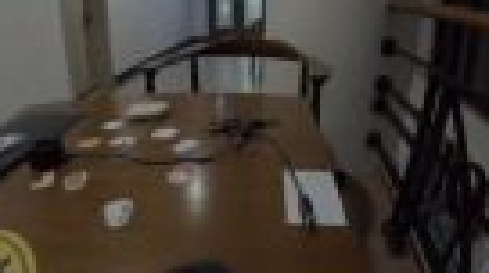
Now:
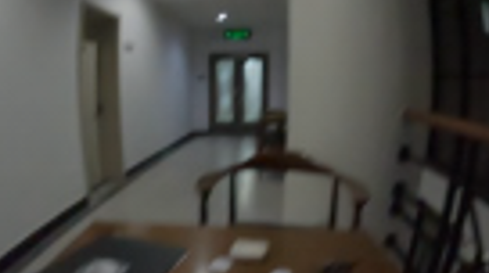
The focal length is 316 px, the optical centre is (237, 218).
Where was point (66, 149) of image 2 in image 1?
[49, 59]
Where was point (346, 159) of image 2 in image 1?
[323, 48]
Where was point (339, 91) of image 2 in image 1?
out of view
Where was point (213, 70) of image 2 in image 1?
out of view
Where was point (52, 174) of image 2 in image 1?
[34, 84]
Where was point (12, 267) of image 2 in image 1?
out of view
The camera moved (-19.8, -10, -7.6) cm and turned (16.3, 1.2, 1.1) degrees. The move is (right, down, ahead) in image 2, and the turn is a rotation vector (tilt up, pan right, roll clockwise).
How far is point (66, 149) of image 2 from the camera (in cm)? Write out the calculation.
Match in image 1: (49, 59)
Lens distortion: too large to triangulate
Depth by eye ≈ 245.2 cm
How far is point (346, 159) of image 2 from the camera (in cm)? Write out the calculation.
Match in image 1: (323, 48)
Lens distortion: too large to triangulate
Depth by eye ≈ 148.5 cm
